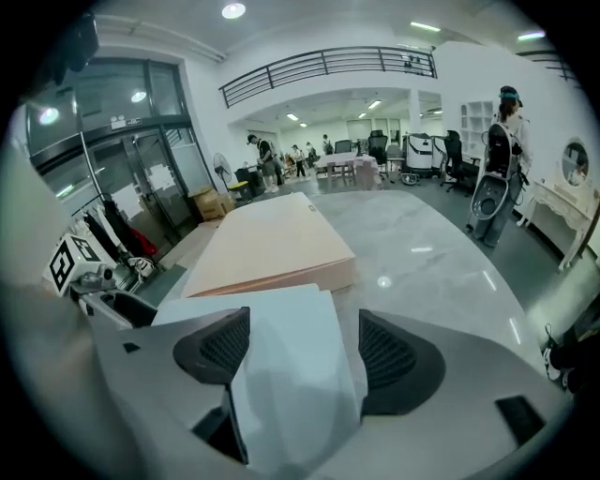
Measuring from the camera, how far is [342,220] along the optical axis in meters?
0.345

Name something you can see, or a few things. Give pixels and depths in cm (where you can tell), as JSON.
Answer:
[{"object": "peach box", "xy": [267, 245], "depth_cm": 21.6}, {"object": "white box", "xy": [292, 376]}]

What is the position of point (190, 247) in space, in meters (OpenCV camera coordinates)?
(-1.998, 0.094, 2.135)

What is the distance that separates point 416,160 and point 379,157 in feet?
2.973

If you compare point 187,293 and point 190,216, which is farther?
point 190,216

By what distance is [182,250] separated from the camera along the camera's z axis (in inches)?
82.66

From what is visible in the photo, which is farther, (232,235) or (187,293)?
(232,235)

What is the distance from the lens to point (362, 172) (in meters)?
1.307

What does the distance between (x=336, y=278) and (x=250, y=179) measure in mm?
4085

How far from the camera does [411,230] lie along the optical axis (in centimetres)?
26.3

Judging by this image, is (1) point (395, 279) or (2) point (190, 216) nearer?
(1) point (395, 279)

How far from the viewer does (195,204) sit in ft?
9.404

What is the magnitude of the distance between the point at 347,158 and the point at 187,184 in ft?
11.524

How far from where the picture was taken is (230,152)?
358.0 centimetres

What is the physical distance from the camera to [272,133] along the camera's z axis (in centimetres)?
520.6

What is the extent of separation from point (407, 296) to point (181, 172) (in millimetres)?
4107

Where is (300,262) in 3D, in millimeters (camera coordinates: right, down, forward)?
(-3, 26, 169)

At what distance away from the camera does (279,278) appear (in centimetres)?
15.9
